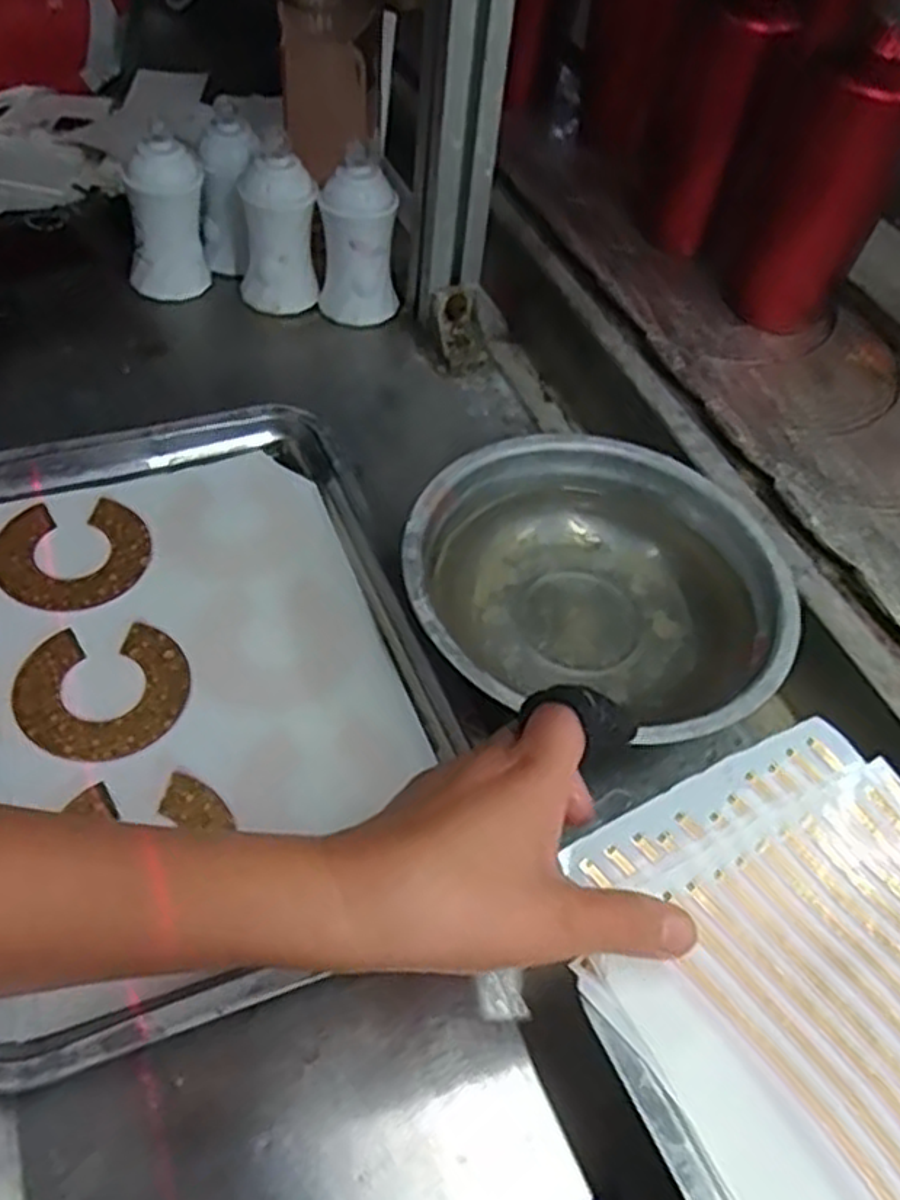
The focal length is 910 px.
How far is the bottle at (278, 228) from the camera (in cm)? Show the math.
Endpoints: (277, 141), (279, 316)
Real span ≈ 12.9 cm
Span in the image = sqrt((279 - 277)^2 + (316 - 141)^2) = 175 px
Depth = focal length * real span / span in the image = 910 * 12.9 / 175 = 67.1 cm
